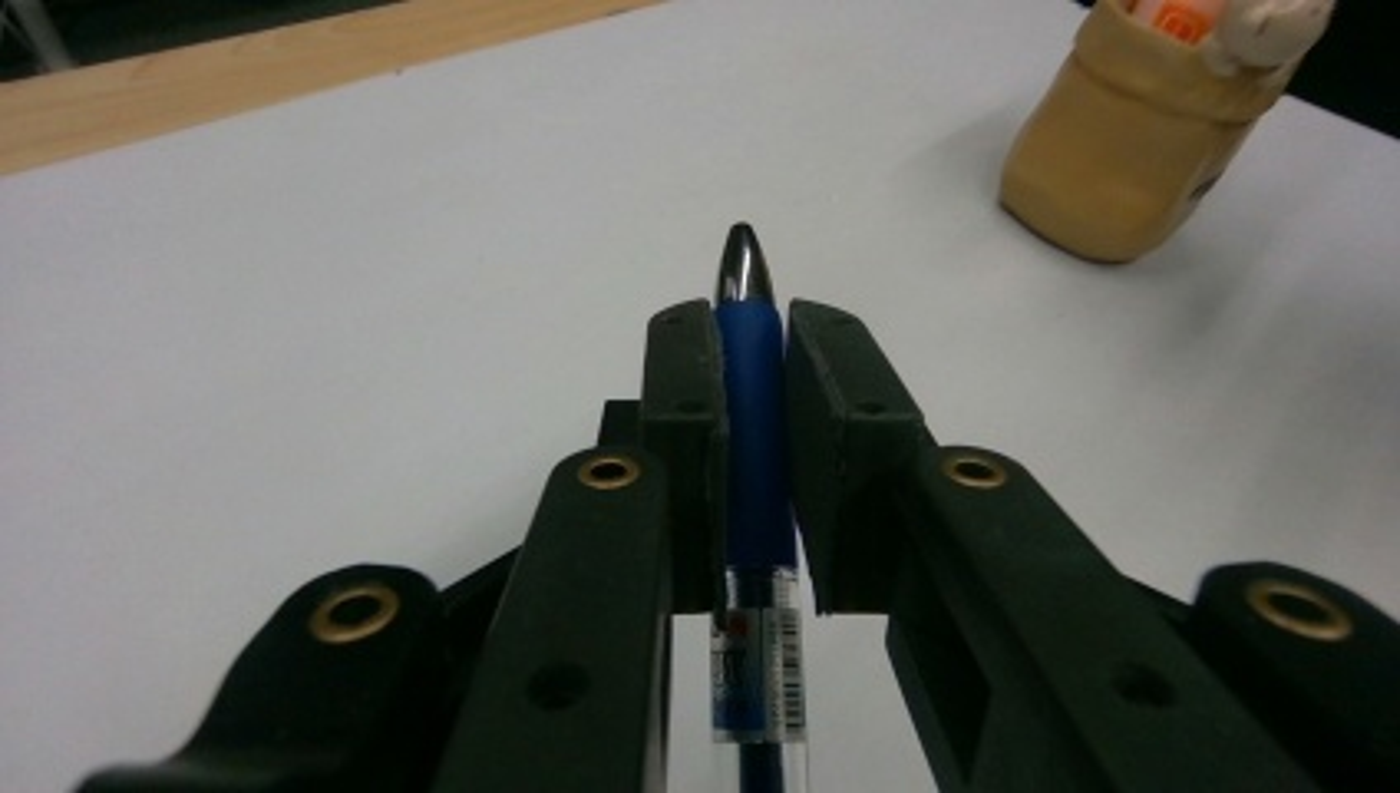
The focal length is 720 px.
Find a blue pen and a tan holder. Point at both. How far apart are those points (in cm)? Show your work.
Blue pen: pixel (754, 639), depth: about 8.2 cm
Tan holder: pixel (1134, 130), depth: about 24.3 cm
Gap in the image plane: about 18.5 cm
Depth gap = 24.3 - 8.2 = 16.1 cm
Distance = sqrt(gap in the image plane^2 + depth gap^2) = sqrt(18.5^2 + 16.1^2) = 24.5 cm
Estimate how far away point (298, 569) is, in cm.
16.1
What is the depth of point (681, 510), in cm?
7.9
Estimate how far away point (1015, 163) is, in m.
0.278
